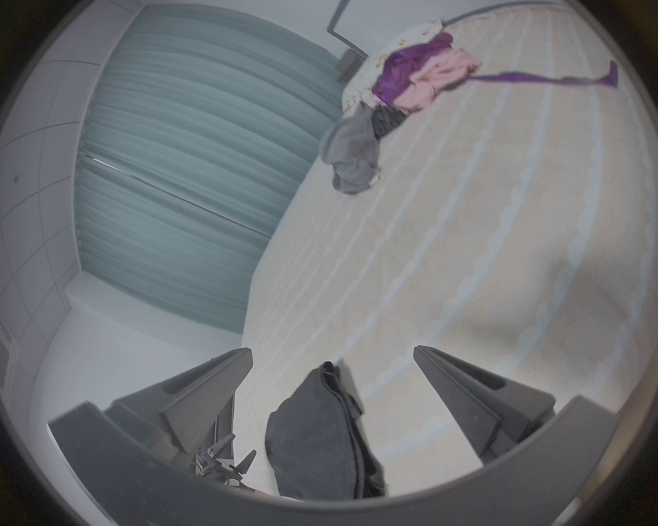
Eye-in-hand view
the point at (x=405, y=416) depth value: 14.3 centimetres.
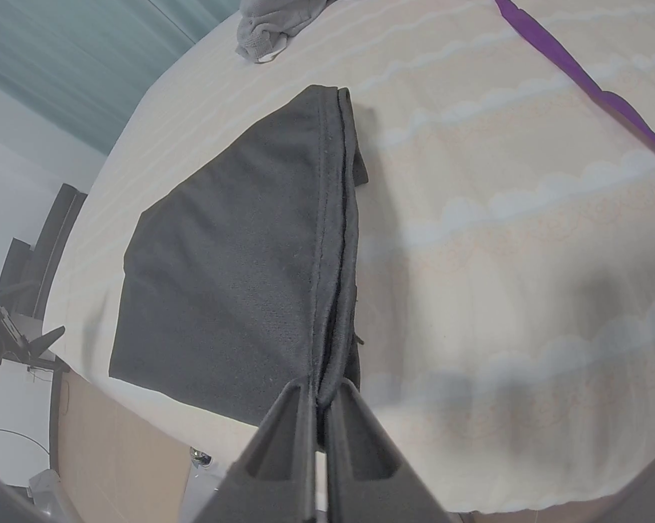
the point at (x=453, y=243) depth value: 12.4 centimetres.
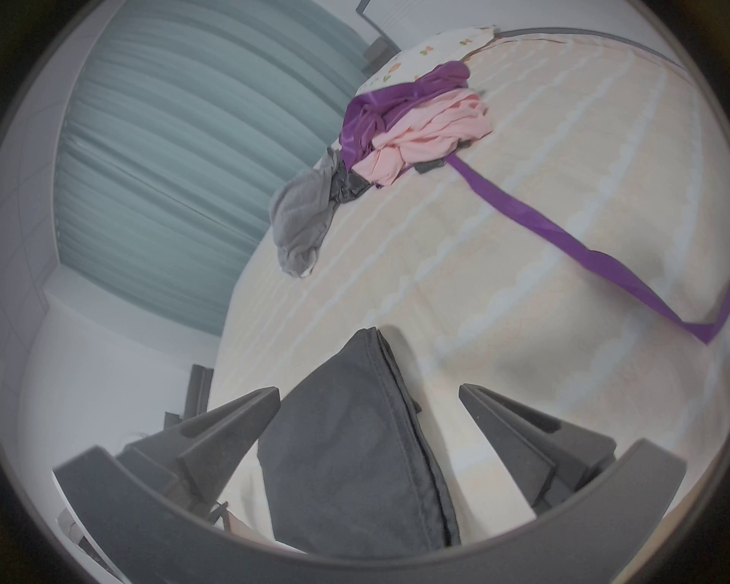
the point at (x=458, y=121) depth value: 18.6 centimetres.
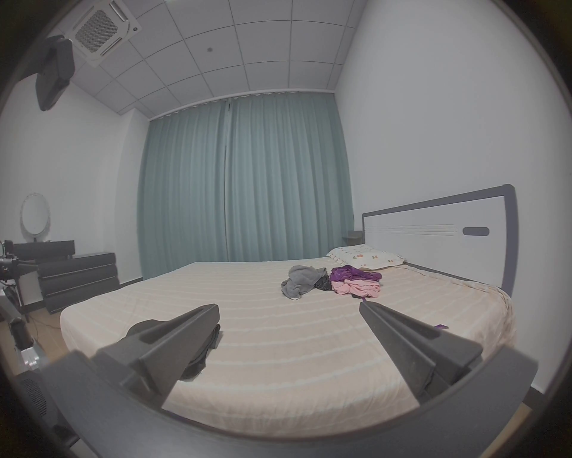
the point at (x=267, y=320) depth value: 51.4 centimetres.
